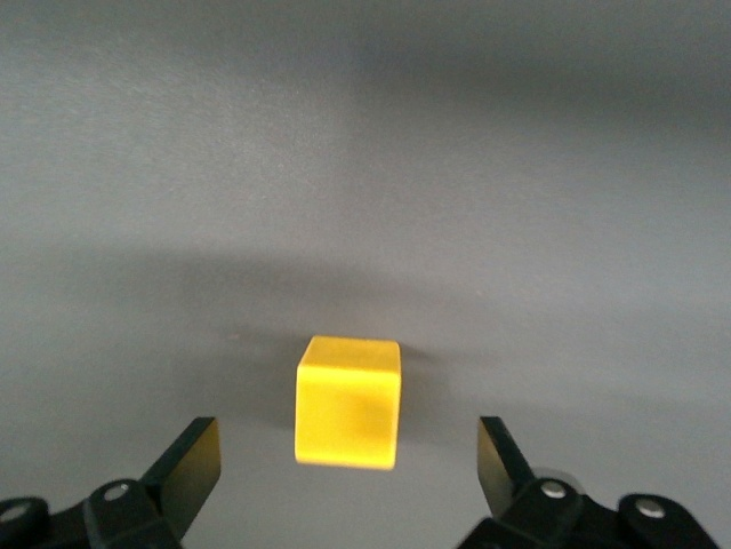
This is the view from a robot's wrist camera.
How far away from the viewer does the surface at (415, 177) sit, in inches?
9.6 inches

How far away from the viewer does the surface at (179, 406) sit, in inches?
10.6 inches

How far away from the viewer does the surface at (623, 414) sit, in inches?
10.2 inches

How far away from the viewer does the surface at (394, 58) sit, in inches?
9.2 inches

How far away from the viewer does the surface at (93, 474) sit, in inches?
10.9 inches

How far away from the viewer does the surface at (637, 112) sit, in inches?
9.2 inches

